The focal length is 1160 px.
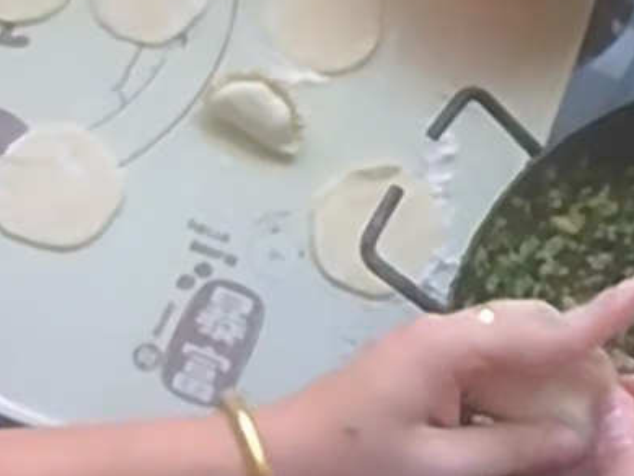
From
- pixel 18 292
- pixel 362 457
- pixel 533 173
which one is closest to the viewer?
pixel 362 457

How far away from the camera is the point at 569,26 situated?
64.1 centimetres

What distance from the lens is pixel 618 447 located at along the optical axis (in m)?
0.355

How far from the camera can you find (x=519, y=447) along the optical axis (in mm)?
366

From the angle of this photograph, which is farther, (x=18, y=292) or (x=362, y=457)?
(x=18, y=292)

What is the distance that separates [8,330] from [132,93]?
0.140 meters

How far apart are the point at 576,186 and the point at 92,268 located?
24.5 cm

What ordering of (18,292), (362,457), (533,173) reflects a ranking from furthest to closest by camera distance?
(18,292), (533,173), (362,457)

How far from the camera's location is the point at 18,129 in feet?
2.009

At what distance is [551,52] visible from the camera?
0.639m

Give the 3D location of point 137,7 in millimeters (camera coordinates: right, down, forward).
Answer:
(-99, -127, 635)

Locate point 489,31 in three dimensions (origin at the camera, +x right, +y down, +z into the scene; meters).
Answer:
(0.097, -0.115, 0.640)

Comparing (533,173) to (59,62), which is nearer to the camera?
(533,173)

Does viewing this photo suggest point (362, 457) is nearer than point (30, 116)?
Yes

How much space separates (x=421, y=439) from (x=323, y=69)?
0.317 meters

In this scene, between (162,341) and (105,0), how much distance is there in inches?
7.63

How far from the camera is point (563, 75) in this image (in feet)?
2.094

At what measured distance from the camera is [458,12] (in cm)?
64.1

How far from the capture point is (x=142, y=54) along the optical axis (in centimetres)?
62.8

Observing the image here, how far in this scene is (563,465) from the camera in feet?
1.216

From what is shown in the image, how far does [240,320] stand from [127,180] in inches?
3.74

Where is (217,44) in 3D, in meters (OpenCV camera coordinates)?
(-0.055, -0.107, 0.636)

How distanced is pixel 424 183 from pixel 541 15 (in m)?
0.123
